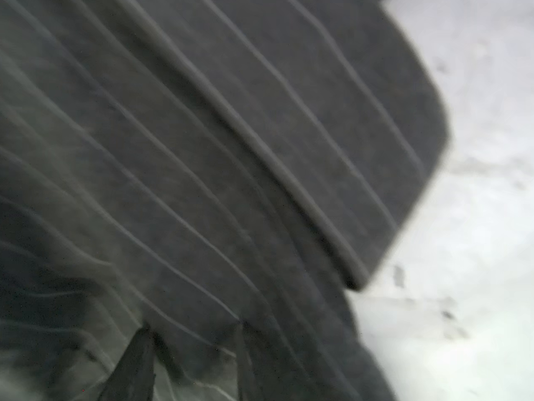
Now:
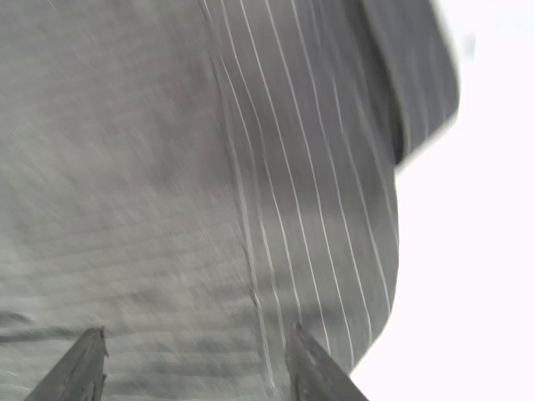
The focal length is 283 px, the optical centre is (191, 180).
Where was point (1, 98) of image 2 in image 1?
out of view
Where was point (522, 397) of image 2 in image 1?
out of view
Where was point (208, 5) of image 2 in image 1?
out of view
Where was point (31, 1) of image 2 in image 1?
out of view
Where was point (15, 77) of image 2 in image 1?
out of view
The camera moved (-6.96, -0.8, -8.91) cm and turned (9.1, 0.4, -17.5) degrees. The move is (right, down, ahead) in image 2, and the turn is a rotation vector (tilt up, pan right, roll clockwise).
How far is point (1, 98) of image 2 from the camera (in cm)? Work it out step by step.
In image 1: out of view, so can't triangulate
Estimated depth: about 22.2 cm
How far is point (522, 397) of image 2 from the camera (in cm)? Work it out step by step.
In image 1: out of view, so can't triangulate
Estimated depth: about 15.3 cm
